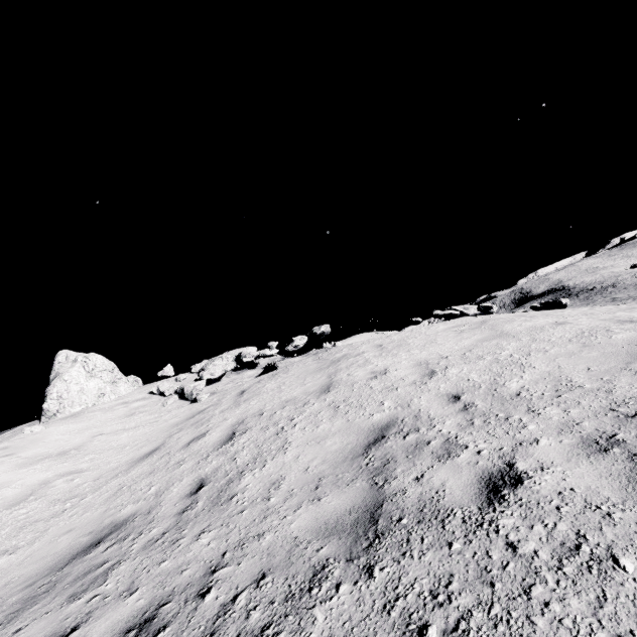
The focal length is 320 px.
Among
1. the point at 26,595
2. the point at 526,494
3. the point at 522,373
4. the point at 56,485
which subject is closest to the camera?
the point at 526,494

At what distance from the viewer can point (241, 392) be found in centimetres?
918

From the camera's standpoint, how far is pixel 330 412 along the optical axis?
5807 mm

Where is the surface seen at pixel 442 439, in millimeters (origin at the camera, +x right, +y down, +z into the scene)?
(1495, 1474, 3874)

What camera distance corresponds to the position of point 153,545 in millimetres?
3816

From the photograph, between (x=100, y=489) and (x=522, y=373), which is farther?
(x=100, y=489)

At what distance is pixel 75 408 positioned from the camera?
37.5 ft

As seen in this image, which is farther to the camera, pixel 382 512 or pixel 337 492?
pixel 337 492

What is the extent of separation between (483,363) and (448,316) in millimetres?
7308

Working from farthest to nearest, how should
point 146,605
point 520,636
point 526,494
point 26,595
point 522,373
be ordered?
point 522,373 > point 26,595 > point 146,605 > point 526,494 > point 520,636

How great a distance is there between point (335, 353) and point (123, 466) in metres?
5.80

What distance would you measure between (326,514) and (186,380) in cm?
1125

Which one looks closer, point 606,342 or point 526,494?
point 526,494

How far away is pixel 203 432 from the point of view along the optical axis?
277 inches

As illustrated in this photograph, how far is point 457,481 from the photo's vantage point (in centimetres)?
295

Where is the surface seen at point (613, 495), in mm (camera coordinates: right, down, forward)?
(2002, 1210, 2194)

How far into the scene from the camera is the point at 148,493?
17.1 feet

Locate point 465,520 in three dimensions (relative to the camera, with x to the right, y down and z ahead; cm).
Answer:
(110, 153, 243)

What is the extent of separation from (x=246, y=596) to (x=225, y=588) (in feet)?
0.96

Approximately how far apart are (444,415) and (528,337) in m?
3.35

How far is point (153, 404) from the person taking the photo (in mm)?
10957

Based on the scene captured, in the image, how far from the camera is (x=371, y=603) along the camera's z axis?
202cm

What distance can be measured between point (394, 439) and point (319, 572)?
217cm
